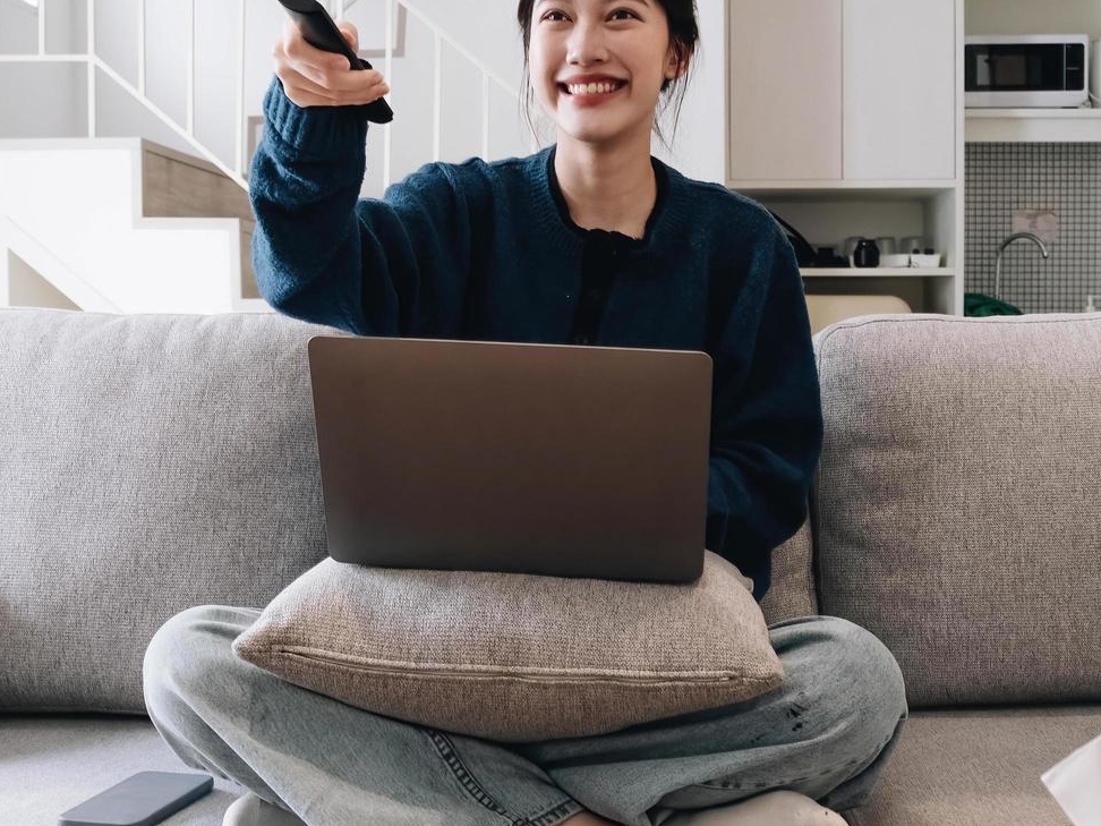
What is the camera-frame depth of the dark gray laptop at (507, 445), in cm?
105.4
